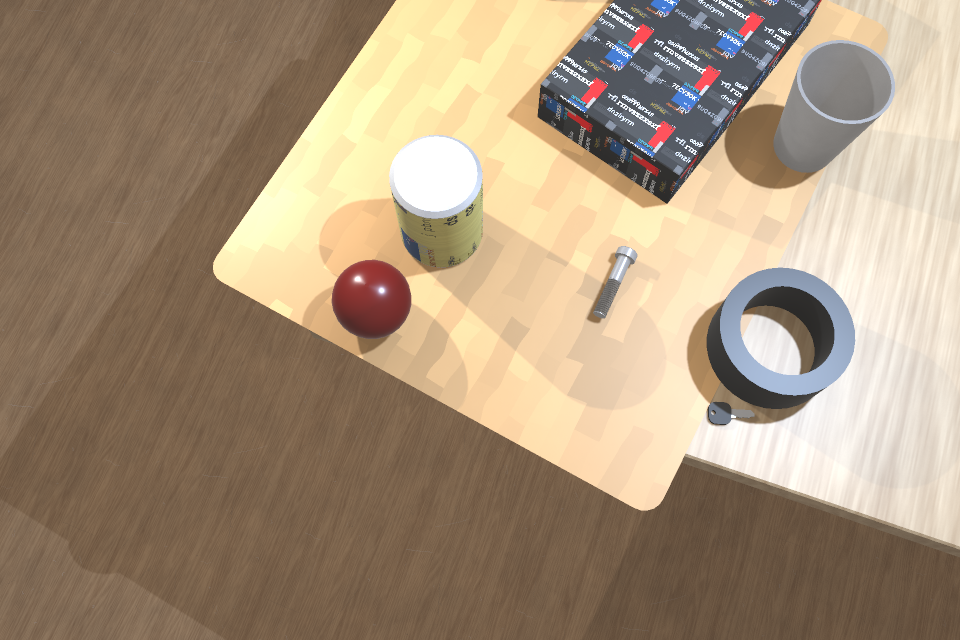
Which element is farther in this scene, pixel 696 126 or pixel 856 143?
pixel 856 143

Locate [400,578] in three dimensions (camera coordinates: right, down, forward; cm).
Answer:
(-12.1, 39.5, 139.3)

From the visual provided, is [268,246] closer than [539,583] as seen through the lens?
Yes

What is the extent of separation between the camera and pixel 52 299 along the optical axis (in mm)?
1543

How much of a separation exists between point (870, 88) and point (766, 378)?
10.60 inches

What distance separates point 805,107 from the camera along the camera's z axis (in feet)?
2.452

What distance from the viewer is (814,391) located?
2.373 feet

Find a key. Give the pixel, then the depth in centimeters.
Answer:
(726, 413), 76.4 centimeters

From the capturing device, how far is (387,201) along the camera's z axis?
83.3 cm

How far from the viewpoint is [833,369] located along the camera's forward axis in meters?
0.729

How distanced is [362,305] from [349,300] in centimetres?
1.2

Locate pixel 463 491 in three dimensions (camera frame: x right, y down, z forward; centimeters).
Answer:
(-2.6, 27.0, 143.5)

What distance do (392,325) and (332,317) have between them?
0.243 ft

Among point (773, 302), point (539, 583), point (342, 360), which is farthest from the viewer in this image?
point (342, 360)

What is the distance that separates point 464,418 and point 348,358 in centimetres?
21.7

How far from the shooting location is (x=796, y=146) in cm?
80.2

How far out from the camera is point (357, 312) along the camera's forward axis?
2.415 ft

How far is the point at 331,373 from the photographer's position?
1.498m
